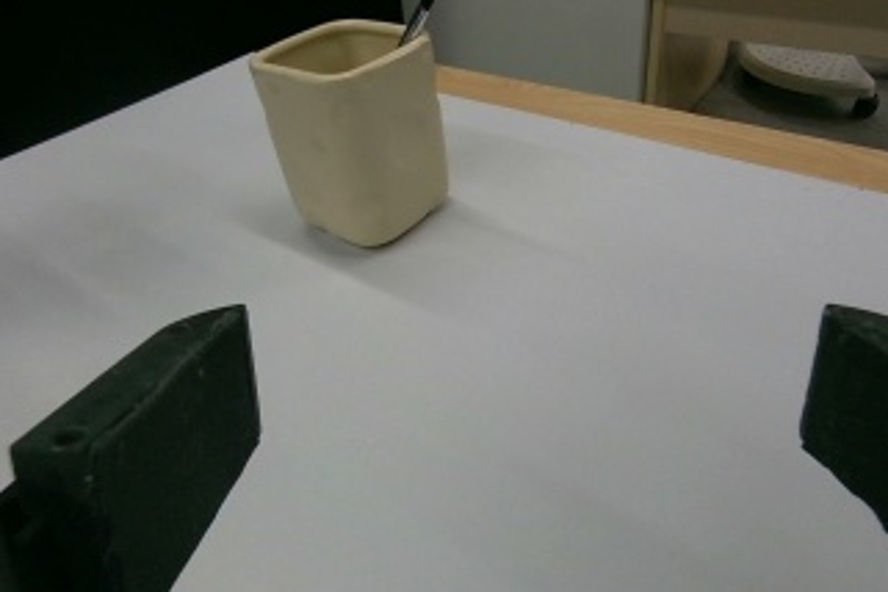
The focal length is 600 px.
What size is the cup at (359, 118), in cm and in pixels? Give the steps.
Physical span ≈ 13.4 cm
Edge pixels: (330, 22), (396, 236)
Apparent span = √((396 - 330)² + (236 - 22)²) = 224 px
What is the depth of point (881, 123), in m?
1.62
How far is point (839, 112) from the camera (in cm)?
168.8
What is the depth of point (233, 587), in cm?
21.4
